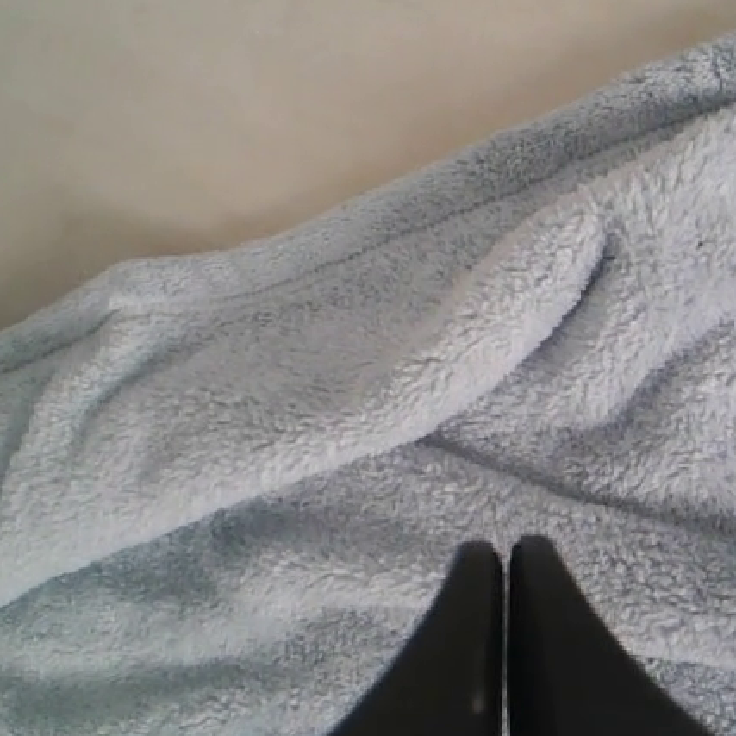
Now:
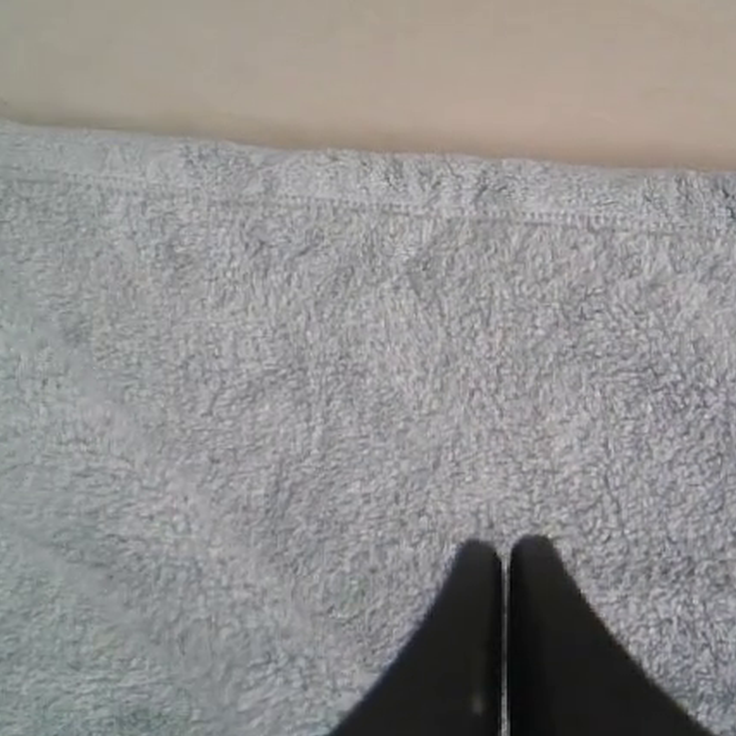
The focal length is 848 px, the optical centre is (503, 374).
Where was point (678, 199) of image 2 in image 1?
out of view
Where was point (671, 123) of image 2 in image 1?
out of view
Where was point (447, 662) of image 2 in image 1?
on the gripper
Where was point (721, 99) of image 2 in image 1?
out of view
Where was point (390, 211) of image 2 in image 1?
out of view
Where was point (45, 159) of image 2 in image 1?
out of view
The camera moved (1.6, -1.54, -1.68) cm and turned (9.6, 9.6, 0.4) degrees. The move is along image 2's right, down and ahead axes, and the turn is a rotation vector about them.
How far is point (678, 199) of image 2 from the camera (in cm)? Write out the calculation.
In image 1: out of view, so can't triangulate
Depth by eye ≈ 25.4 cm
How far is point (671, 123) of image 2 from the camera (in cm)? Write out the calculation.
In image 1: out of view, so can't triangulate
Depth by eye ≈ 26.0 cm
